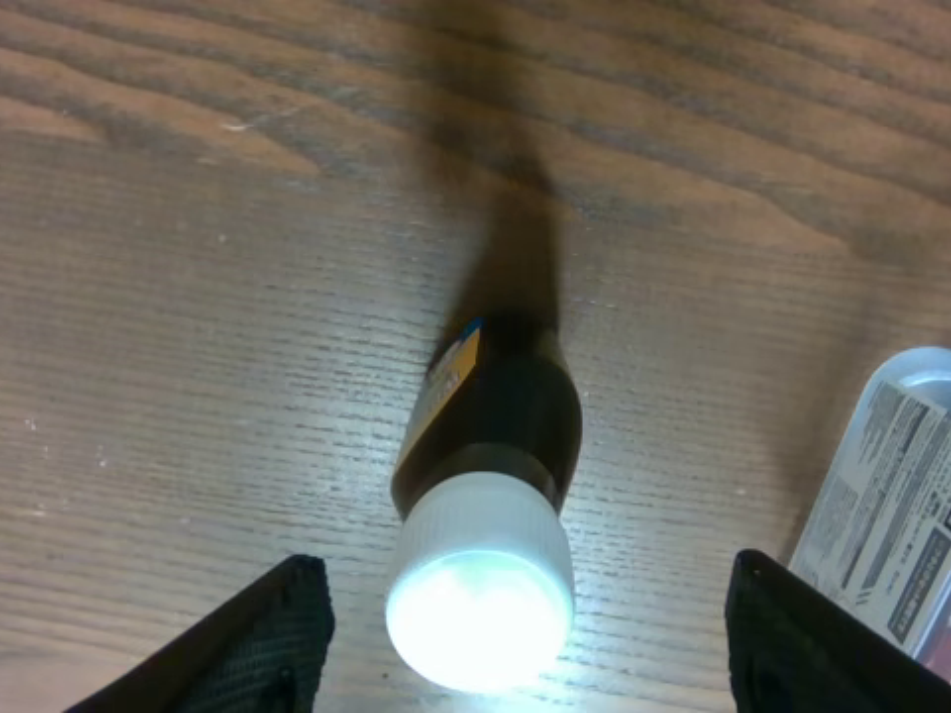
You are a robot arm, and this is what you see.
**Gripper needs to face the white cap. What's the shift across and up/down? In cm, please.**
You'd go 0.4 cm left and 0.4 cm down.

